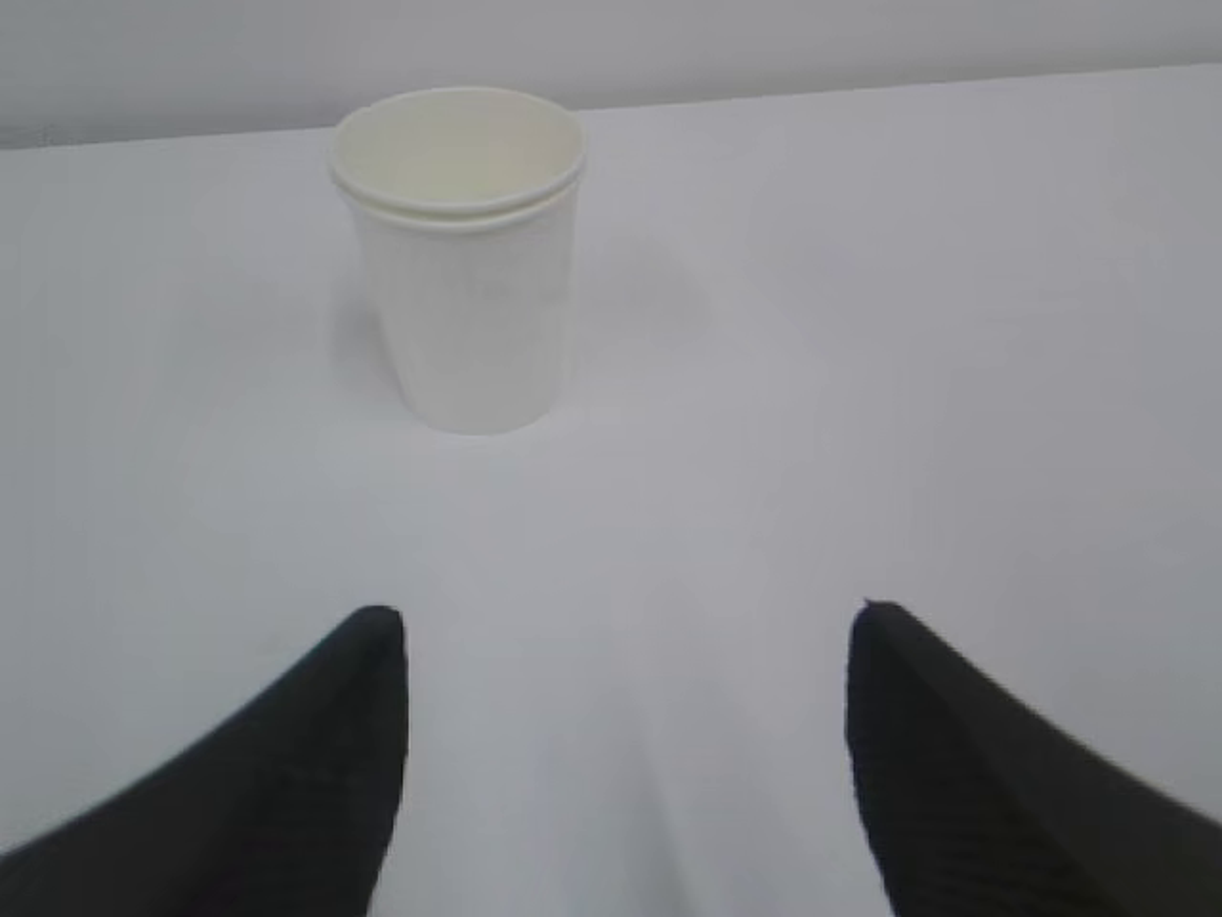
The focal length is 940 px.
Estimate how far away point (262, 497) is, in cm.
28.2
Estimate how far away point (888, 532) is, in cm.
27.5
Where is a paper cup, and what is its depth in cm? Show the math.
Position in the image: (455, 180)
Opposite edges: (457, 88), (457, 430)
Apparent size = 430 - 88 = 342 px
Actual size ≈ 10.5 cm
Distance = focal length × actual size / apparent size = 940 × 10.5 / 342 = 28.9 cm
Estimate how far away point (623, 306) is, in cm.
35.9
